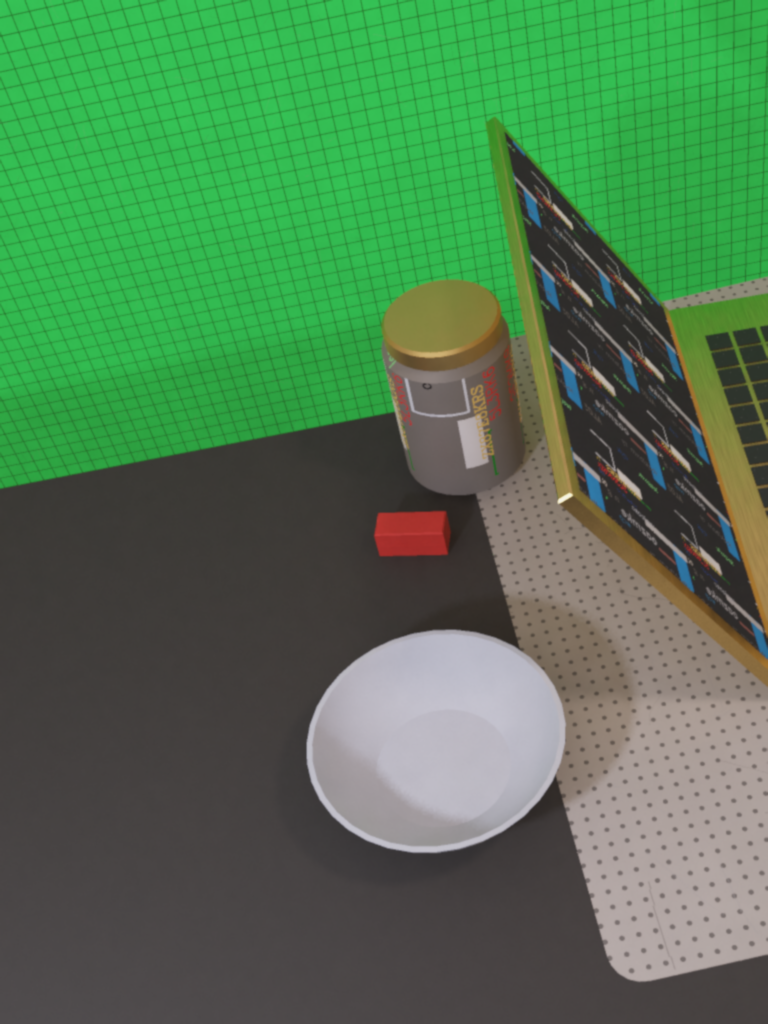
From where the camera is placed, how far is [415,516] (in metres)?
0.85

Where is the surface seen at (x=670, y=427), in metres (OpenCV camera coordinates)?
(0.173, -0.051, 0.795)

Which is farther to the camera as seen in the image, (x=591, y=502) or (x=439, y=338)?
(x=439, y=338)

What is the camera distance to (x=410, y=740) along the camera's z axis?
29.57 inches

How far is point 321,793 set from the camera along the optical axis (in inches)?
27.52

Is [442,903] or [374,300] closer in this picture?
[442,903]

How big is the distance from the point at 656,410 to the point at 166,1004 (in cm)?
43.1

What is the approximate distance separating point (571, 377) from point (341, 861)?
287 millimetres

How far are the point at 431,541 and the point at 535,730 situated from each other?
0.529 ft

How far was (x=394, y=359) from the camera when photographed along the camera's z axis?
2.669 ft

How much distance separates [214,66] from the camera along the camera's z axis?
1.13 metres

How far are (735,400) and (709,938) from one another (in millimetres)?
373

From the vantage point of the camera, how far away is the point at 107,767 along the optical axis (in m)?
0.78

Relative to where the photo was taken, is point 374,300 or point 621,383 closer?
point 621,383

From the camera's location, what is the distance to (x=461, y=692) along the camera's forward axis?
2.494ft

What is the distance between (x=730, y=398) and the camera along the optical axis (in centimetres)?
87.9

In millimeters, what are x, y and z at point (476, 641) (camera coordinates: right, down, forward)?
(53, 74, 752)
